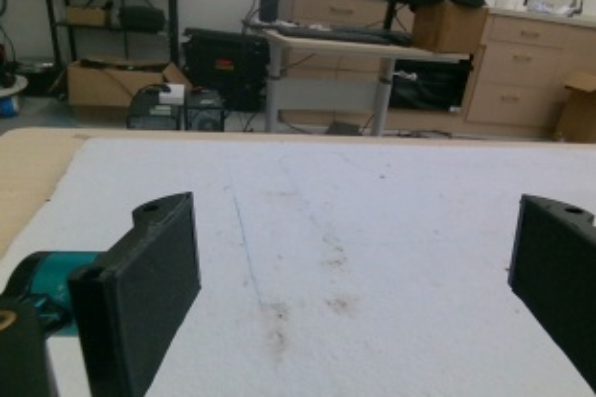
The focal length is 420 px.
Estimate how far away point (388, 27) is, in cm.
206.4
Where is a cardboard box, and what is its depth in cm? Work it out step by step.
Location: (447, 23)
Endpoints: (413, 21), (481, 34)
Span in the image = √((481 − 413)² + (34 − 21)²) = 69 px
Physical span ≈ 28.1 cm
Depth = focal length × physical span ÷ span in the image = 420 × 28.1 ÷ 69 = 171.0 cm
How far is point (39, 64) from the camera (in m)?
2.62
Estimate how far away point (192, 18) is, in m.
2.89
